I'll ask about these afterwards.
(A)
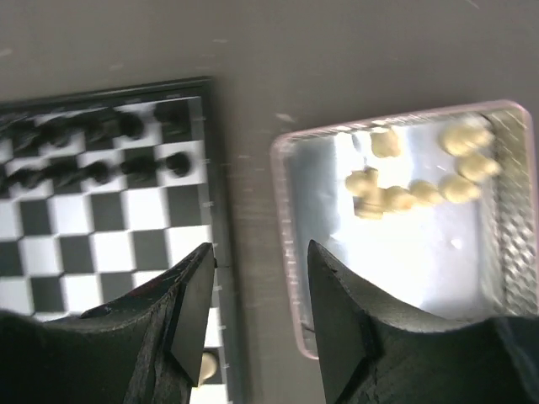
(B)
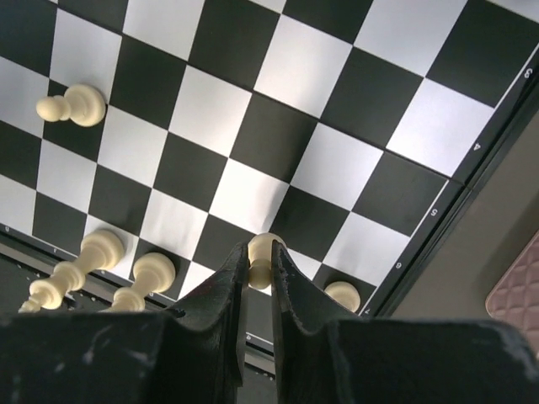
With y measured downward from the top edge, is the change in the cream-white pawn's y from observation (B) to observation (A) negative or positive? positive
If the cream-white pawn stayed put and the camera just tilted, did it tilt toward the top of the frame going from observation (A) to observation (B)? no
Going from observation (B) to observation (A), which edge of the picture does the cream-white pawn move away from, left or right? left
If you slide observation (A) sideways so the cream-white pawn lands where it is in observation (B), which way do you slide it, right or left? left
